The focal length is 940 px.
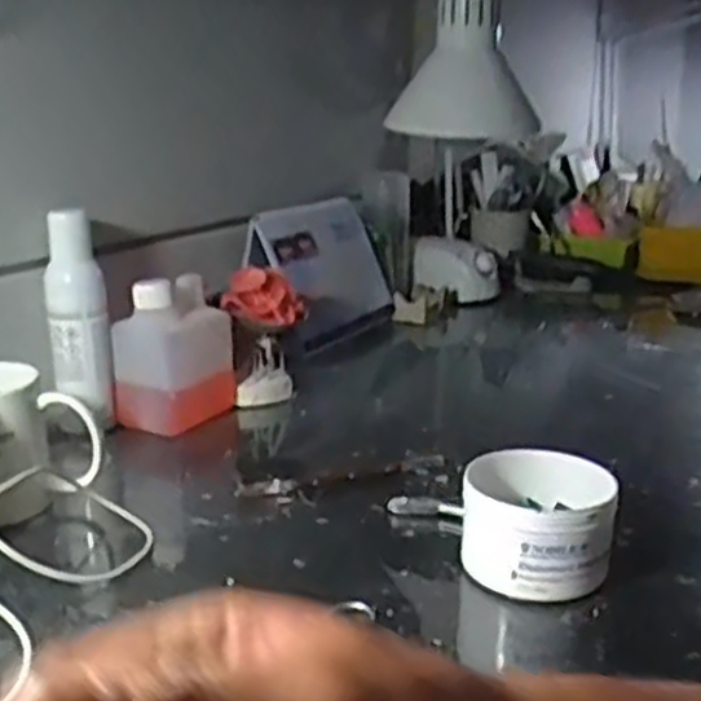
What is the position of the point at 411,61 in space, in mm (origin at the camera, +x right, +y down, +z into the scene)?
(90, -420, 1379)

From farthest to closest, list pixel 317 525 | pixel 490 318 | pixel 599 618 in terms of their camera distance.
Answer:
pixel 490 318 → pixel 317 525 → pixel 599 618

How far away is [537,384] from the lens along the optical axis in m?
1.393

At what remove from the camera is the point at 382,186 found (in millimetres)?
1282

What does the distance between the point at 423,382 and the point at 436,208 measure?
262 millimetres

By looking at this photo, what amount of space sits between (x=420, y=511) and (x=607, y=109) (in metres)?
2.405

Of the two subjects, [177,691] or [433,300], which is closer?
[177,691]

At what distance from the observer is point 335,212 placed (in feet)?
3.662

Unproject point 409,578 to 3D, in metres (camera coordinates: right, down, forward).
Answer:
(0.036, 0.140, 0.571)

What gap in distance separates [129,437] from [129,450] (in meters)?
0.011

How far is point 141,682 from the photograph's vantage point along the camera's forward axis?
0.201m

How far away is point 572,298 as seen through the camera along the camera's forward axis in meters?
1.364

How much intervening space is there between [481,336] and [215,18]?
2.019ft

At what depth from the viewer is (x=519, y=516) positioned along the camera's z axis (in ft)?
1.743

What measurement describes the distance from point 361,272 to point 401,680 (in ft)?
3.089

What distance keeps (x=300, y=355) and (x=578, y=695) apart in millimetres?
751

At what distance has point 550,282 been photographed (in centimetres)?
137.4

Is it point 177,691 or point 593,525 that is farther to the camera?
point 593,525

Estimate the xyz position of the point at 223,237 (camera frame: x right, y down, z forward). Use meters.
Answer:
(-0.137, -0.121, 1.014)

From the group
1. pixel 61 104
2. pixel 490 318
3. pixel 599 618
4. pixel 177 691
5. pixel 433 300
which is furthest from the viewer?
pixel 61 104

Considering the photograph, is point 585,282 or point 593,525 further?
point 585,282

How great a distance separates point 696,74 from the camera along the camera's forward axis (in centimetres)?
234.1

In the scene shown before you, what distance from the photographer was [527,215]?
1.424 m
